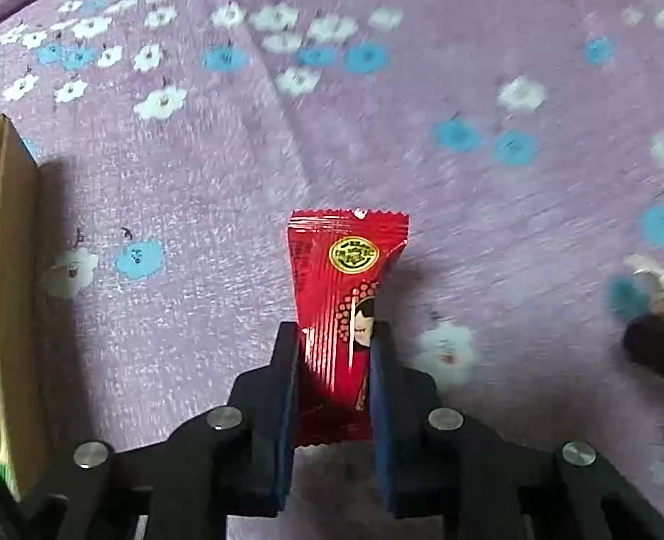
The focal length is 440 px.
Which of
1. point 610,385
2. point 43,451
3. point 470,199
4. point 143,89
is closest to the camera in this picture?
point 43,451

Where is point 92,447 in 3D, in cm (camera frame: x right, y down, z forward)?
(-4.5, 3.5, 7.0)

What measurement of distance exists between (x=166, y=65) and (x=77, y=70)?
2.44 inches

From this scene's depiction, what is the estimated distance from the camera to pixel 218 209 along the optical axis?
0.169 m

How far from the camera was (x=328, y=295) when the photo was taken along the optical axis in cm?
11.4

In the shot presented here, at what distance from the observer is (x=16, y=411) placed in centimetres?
10.5

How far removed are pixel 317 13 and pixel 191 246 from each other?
0.160 metres

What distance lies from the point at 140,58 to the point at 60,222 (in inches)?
4.23

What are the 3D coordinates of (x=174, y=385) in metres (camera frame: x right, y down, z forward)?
(-0.053, 0.040, 0.140)

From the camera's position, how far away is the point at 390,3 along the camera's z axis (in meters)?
0.232

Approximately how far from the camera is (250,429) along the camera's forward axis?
0.081m

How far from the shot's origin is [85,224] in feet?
0.541

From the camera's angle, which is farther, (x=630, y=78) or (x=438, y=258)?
(x=630, y=78)

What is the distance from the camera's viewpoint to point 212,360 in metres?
0.144

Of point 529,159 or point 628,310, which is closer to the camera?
point 628,310

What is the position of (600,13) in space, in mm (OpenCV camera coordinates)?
(202, -184, 239)

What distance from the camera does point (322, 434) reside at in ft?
0.366

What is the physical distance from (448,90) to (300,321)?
5.89 inches

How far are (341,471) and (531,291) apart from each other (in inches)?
3.77

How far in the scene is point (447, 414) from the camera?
0.268ft

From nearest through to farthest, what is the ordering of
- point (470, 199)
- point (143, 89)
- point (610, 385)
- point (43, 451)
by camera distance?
point (43, 451) → point (610, 385) → point (470, 199) → point (143, 89)

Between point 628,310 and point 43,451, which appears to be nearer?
point 43,451

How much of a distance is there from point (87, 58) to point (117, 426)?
0.208m
